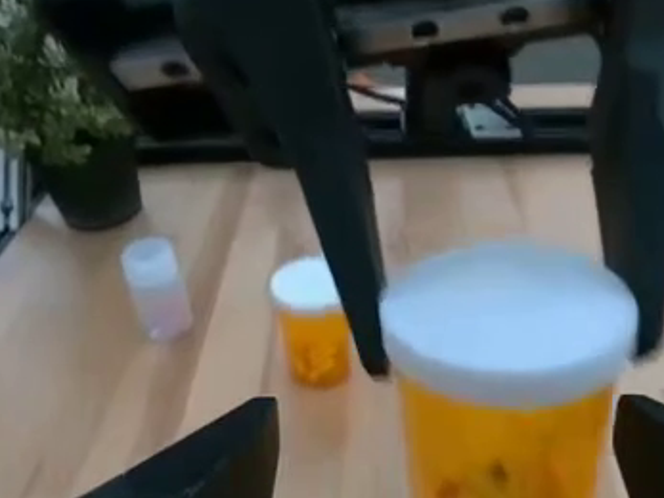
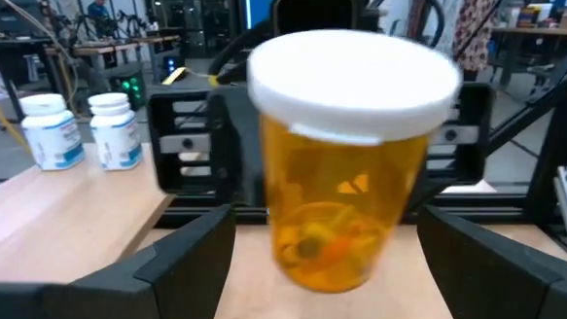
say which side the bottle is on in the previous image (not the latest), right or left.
right
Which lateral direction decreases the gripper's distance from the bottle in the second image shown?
left
